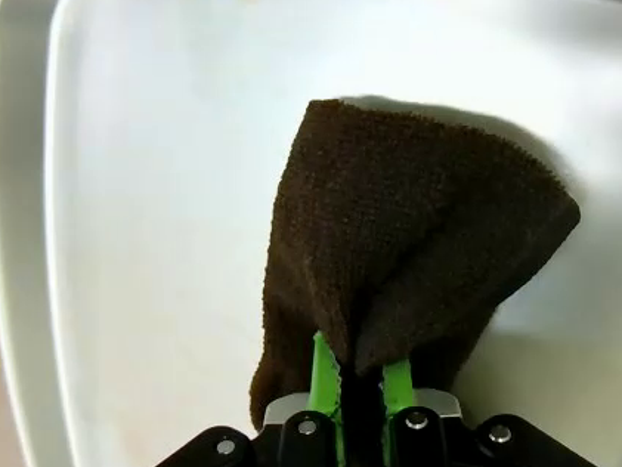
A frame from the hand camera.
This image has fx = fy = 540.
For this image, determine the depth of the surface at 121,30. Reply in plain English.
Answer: The distance between the lens and the surface at 121,30 is 18.4cm.
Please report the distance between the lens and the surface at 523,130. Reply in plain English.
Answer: The surface at 523,130 sits 13.4cm from the camera.
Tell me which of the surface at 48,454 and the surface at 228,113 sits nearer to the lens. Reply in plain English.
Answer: Of the surface at 48,454 and the surface at 228,113, nearest the camera position is the surface at 228,113.
